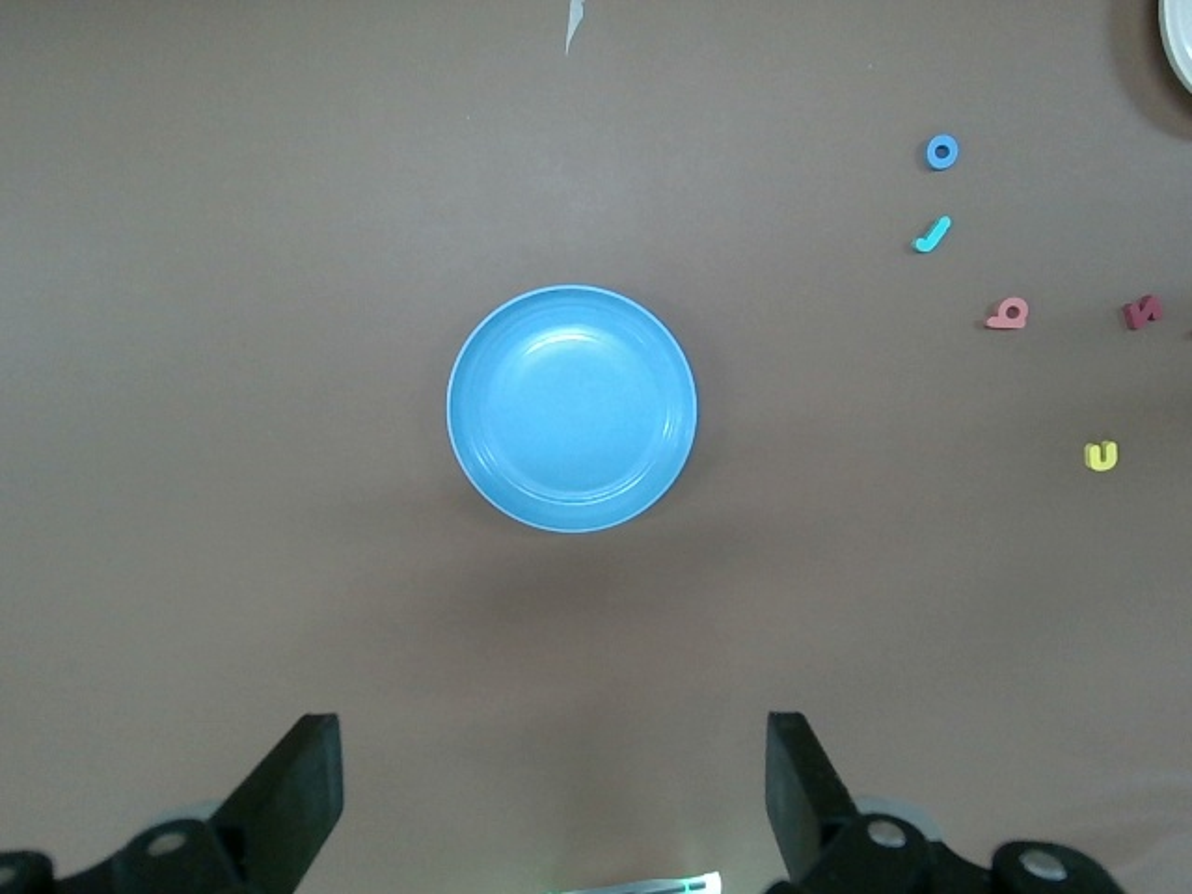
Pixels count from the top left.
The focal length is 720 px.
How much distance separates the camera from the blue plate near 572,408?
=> 58.8 centimetres.
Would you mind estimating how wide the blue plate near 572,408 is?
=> 19.9 centimetres.
